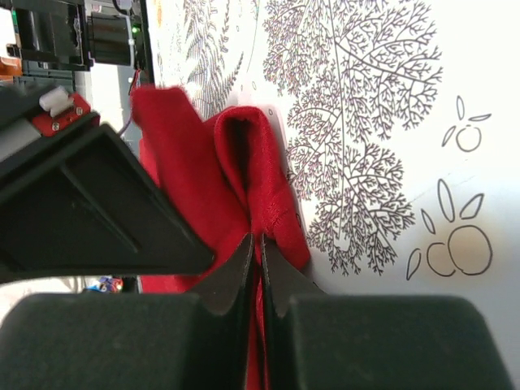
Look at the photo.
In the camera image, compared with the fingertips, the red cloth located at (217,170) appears higher.
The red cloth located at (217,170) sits 38 millimetres from the gripper's fingertips.
